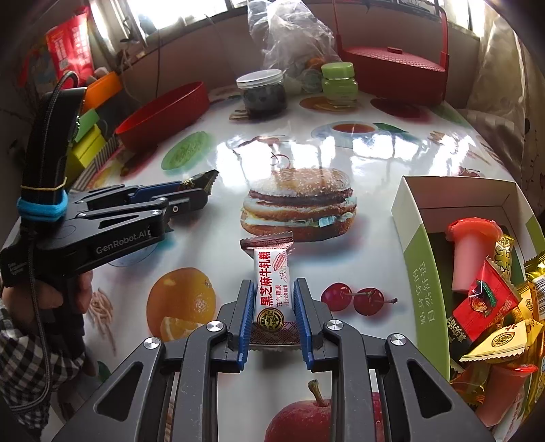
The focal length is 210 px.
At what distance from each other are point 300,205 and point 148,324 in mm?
158

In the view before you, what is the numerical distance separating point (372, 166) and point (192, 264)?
182 millimetres

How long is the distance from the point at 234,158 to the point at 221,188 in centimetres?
4.8

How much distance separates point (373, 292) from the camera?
0.117m

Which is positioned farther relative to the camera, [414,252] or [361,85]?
[361,85]

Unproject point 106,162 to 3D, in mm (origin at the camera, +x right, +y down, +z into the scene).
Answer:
(-398, -167, 369)

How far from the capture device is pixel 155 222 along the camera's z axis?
0.110 metres

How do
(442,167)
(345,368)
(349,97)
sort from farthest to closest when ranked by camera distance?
(349,97), (442,167), (345,368)

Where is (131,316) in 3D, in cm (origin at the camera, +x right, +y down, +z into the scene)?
(-12.1, 7.4, 14.1)

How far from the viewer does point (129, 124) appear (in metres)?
0.366

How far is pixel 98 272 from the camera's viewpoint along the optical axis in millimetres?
178

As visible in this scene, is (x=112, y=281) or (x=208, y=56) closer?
(x=112, y=281)

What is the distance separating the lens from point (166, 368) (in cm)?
5.8

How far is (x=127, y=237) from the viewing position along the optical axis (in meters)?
0.096

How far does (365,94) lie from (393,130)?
0.441 feet

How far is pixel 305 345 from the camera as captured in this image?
7.3 cm

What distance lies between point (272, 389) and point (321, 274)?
8.0cm

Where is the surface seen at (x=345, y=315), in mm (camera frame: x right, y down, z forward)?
(45, 50, 113)

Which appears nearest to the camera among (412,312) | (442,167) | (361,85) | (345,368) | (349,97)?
(345,368)

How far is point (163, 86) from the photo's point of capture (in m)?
0.458

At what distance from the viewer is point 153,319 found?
0.446 ft

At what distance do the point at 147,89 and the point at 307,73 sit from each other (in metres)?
0.509

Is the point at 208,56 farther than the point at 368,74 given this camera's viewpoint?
Yes
